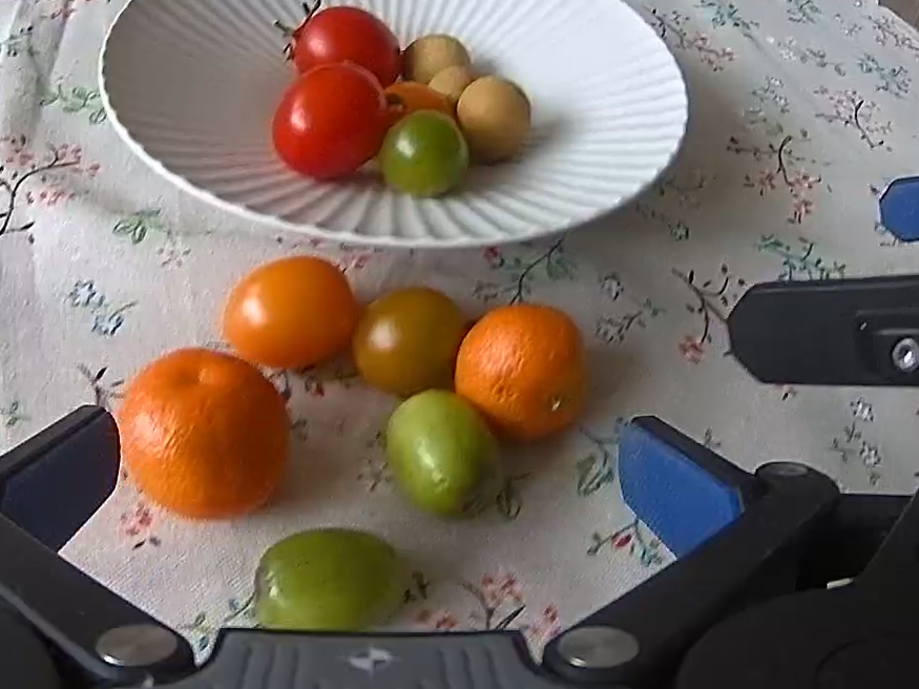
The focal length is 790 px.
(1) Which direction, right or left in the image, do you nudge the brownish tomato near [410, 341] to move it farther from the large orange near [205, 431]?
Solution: Right
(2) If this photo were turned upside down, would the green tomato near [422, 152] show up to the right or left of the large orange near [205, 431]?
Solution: Left
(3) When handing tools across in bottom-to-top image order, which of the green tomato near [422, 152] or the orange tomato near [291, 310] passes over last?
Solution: The green tomato
